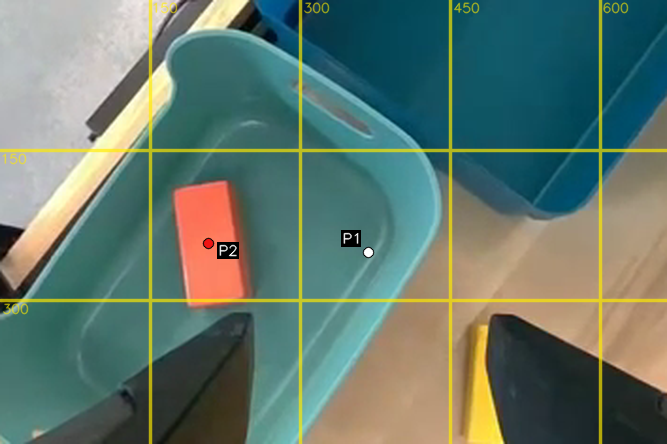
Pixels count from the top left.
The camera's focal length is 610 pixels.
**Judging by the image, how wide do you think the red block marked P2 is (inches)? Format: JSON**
{"answer_in": 1.2}

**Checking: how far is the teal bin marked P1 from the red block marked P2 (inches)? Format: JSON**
{"answer_in": 3.3}

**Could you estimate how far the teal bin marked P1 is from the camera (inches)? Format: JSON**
{"answer_in": 12.9}

